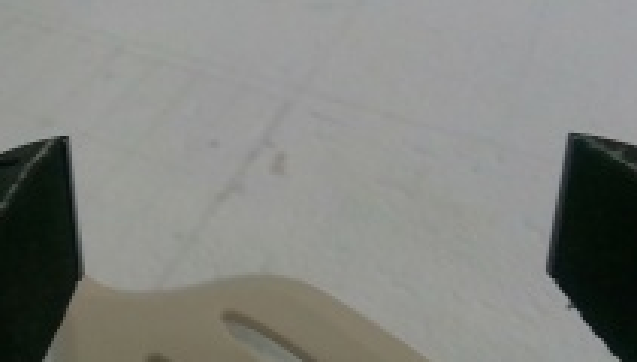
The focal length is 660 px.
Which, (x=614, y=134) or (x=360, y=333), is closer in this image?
(x=360, y=333)

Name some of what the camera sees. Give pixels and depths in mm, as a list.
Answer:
- blade [128,324]: 158 mm

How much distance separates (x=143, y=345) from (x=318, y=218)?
0.073 metres

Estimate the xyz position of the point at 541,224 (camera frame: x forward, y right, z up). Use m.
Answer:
(0.209, 0.067, -0.013)

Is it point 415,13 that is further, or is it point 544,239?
point 415,13

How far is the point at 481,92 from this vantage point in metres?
0.252

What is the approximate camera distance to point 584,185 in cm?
9.9

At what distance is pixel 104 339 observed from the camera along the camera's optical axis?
0.514 ft

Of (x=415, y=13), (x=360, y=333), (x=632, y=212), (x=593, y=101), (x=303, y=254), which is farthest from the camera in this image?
(x=415, y=13)

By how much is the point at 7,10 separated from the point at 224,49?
107mm

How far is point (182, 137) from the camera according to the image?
0.756 feet

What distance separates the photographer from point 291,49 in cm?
26.7

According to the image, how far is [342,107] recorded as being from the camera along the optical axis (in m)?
0.244

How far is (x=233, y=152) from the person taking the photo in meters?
0.226

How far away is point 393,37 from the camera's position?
0.274 meters

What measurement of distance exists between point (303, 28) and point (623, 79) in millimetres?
125

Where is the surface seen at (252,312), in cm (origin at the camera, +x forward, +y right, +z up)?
(15.5, -1.6, -3.1)

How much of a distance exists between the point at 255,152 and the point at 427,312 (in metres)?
0.079
